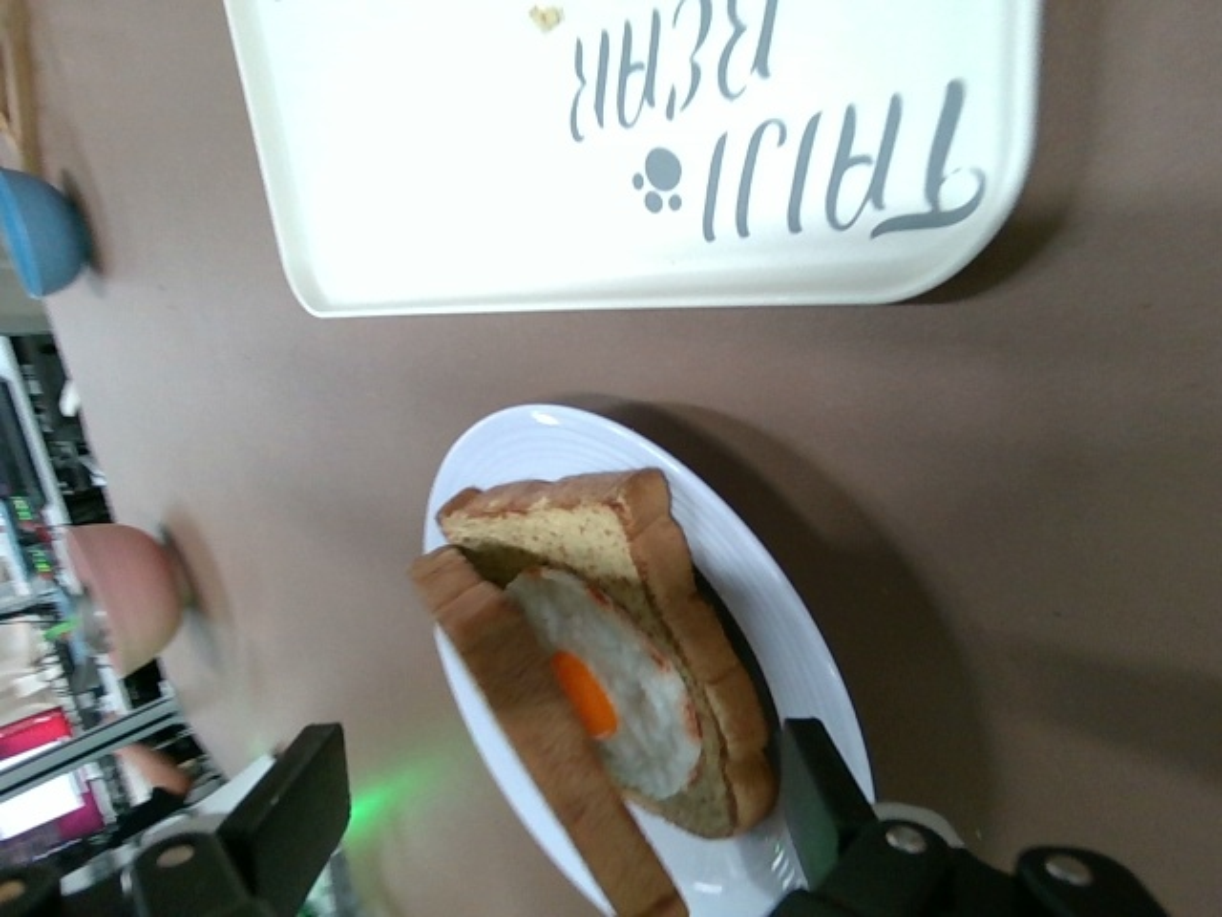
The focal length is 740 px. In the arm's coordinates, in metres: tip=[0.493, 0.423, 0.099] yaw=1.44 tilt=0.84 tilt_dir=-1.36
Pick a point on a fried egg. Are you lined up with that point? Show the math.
Fried egg: at (631, 698)
Where the gripper would land if it went straight down: (753, 608)
Offset right in the image ≈ -0.035 m
Offset up in the image ≈ -0.042 m
Image right, in the arm's axes = (cos(yaw), sin(yaw)) = (cos(1.44), sin(1.44)) = (0.130, 0.991)
Image up, in the arm's axes = (-sin(yaw), cos(yaw)) = (-0.991, 0.130)
Move = offset right * image right + offset up * image up = -0.035 * (0.130, 0.991) + (-0.042) * (-0.991, 0.130) = (0.037, -0.040) m
Goal = tip + move = (0.493, 0.423) + (0.037, -0.040) = (0.530, 0.383) m
Length of the move = sqrt(0.037^2 + (-0.040)^2) = 0.054 m
Lined up (within 0.02 m)? 0.054 >= 0.02, so no
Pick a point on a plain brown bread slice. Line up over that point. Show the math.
Plain brown bread slice: at (489, 631)
Where the gripper would land if it went straight down: (753, 608)
Offset right in the image ≈ -0.047 m
Offset up in the image ≈ -0.001 m
Image right, in the arm's axes = (cos(yaw), sin(yaw)) = (cos(1.44), sin(1.44)) = (0.130, 0.991)
Image up, in the arm's axes = (-sin(yaw), cos(yaw)) = (-0.991, 0.130)
Move = offset right * image right + offset up * image up = -0.047 * (0.130, 0.991) + (-0.001) * (-0.991, 0.130) = (-0.005, -0.047) m
Goal = tip + move = (0.493, 0.423) + (-0.005, -0.047) = (0.488, 0.376) m
Length of the move = sqrt((-0.005)^2 + (-0.047)^2) = 0.047 m
Lined up before moving (within 0.02 m)? 0.047 >= 0.02, so no
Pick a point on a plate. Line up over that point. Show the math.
Plate: at (736, 877)
Where the gripper would land if it went straight down: (753, 608)
Offset right in the image ≈ -0.004 m
Offset up in the image ≈ -0.114 m
Image right, in the arm's axes = (cos(yaw), sin(yaw)) = (cos(1.44), sin(1.44)) = (0.130, 0.991)
Image up, in the arm's axes = (-sin(yaw), cos(yaw)) = (-0.991, 0.130)
Move = offset right * image right + offset up * image up = -0.004 * (0.130, 0.991) + (-0.114) * (-0.991, 0.130) = (0.112, -0.019) m
Goal = tip + move = (0.493, 0.423) + (0.112, -0.019) = (0.605, 0.404) m
Length of the move = sqrt(0.112^2 + (-0.019)^2) = 0.114 m
Lined up before moving (within 0.02 m)? 0.114 >= 0.02, so no
